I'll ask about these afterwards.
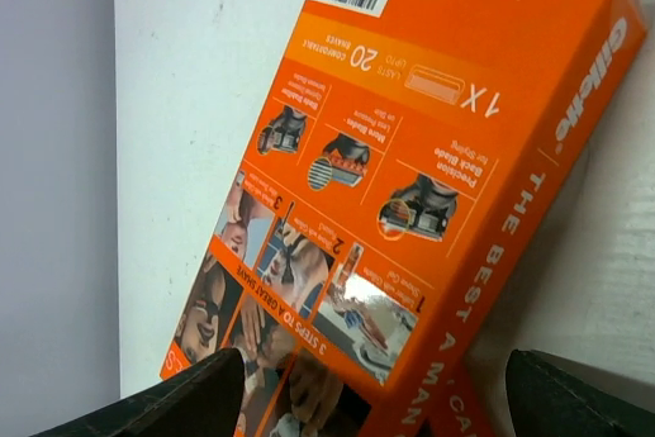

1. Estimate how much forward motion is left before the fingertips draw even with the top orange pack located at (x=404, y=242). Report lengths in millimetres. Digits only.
10
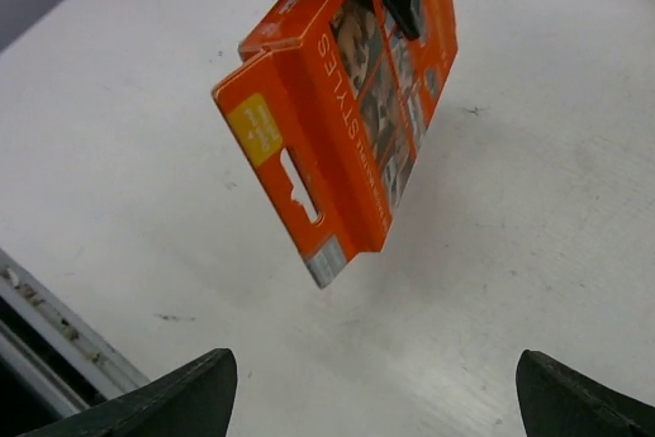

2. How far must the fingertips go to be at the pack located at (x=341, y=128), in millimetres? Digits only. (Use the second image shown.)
80
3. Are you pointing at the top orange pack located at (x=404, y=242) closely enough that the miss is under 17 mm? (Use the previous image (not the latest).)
no
